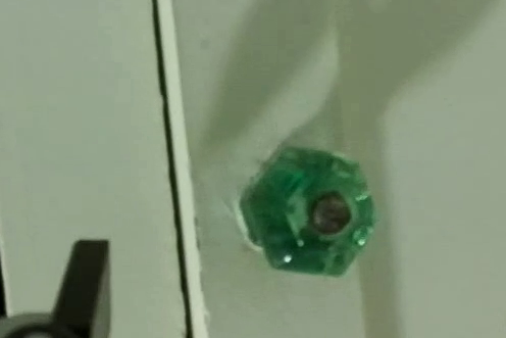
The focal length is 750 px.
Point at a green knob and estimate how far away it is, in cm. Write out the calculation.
Location: (306, 201)
Edges: (299, 272), (316, 150)
Apparent size = sqrt((316 - 299)**2 + (272 - 150)**2) = 123 px
Actual size ~ 2.8 cm
Distance from the camera = focal length * actual size / apparent size = 750 * 2.8 / 123 = 17.1 cm
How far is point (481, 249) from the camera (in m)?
0.210
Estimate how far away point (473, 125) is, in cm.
21.1
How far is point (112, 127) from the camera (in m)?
0.189
